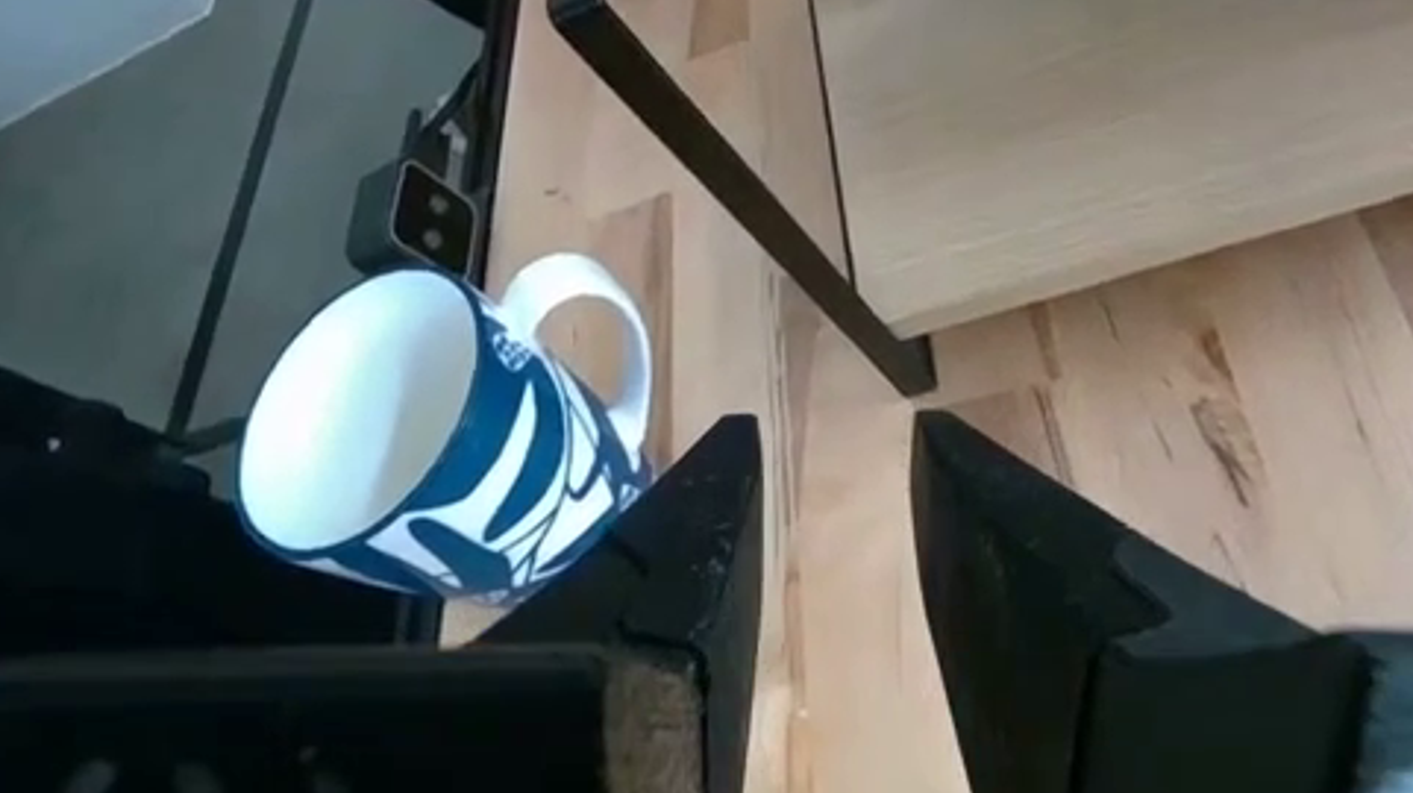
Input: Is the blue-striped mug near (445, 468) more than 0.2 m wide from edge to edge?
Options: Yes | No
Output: No
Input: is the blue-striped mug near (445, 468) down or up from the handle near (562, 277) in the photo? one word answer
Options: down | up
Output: down
